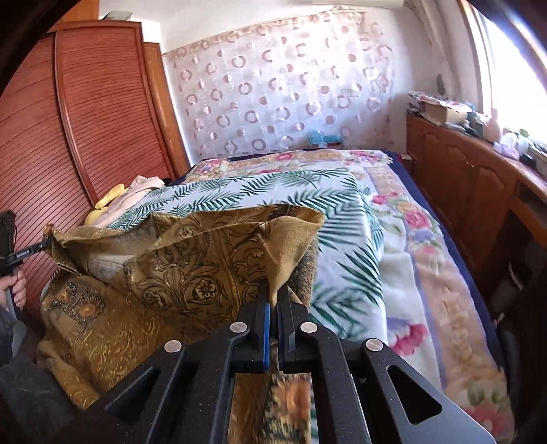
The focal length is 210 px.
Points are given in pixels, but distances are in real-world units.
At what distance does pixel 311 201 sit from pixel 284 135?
1.946m

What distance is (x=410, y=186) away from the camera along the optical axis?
838mm

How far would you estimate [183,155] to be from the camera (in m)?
2.215

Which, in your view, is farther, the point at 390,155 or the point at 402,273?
the point at 390,155

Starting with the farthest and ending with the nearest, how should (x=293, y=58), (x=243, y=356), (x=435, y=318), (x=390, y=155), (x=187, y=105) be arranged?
(x=187, y=105) > (x=293, y=58) > (x=390, y=155) > (x=435, y=318) > (x=243, y=356)

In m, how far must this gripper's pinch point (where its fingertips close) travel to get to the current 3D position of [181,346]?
0.075

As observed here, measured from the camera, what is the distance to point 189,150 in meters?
2.269

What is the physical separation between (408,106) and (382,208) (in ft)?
5.447

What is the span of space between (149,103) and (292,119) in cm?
133.9

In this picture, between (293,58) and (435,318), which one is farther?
(293,58)

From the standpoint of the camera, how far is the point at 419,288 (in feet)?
1.296

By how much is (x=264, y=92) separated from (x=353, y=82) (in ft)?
2.875

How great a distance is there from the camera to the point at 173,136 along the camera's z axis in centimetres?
200.2

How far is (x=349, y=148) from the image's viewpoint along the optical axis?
1.886 m

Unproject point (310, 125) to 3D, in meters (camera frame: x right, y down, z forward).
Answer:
(0.370, -1.064, 1.881)

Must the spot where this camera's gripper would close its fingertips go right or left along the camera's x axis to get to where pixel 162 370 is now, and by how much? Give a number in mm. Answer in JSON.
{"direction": "left", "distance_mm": 37}

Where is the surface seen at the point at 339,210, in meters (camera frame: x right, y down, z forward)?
(0.088, -0.030, 0.267)

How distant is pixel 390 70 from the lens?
1301 millimetres

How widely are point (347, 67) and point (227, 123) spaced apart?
1.365 meters

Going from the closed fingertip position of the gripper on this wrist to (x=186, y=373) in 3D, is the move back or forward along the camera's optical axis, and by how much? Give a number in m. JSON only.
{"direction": "back", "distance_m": 0.073}

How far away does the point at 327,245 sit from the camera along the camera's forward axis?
21.9cm

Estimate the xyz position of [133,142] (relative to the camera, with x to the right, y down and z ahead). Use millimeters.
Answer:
(-881, -572, 1025)

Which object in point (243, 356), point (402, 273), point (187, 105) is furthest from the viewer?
point (187, 105)

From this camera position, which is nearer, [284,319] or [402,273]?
[284,319]

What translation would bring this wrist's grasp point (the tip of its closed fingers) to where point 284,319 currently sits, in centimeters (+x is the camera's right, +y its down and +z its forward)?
(0.4, -0.1, -4.8)

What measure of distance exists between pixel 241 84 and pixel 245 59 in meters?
0.279

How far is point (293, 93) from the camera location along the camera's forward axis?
1.710 metres
